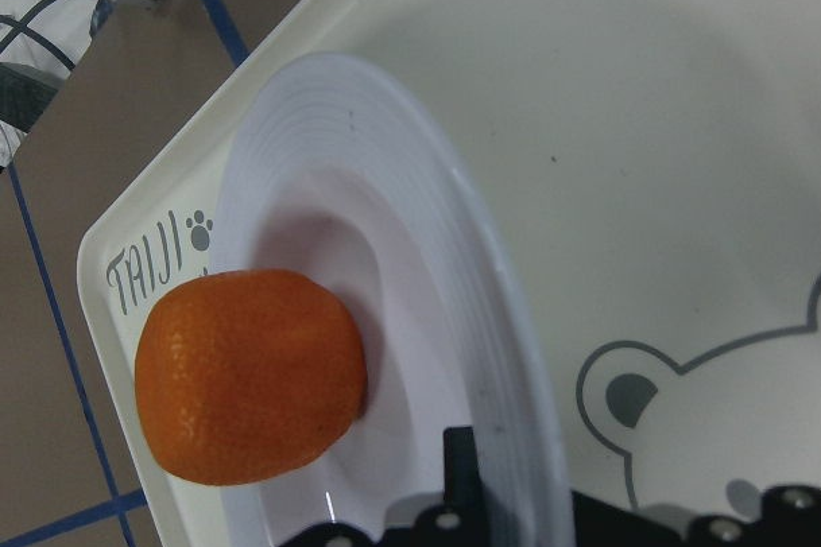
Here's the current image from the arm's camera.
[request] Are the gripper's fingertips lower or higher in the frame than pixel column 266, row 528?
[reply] Higher.
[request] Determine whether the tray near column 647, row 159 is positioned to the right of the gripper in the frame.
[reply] Yes.
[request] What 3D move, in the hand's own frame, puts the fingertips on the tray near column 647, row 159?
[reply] Right 48 mm, up 78 mm, forward 24 mm.
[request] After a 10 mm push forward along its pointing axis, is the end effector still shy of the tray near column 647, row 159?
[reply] Yes.
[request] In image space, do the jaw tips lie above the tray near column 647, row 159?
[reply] No.
